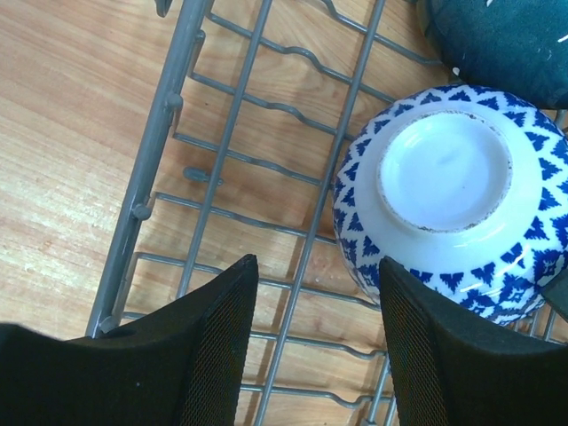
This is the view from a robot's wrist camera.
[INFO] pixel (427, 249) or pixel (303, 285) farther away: Pixel (303, 285)
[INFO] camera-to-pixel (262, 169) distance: 0.20 m
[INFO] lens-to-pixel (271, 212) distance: 0.21 m
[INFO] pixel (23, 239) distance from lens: 0.18 m
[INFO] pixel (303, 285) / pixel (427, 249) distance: 0.09 m
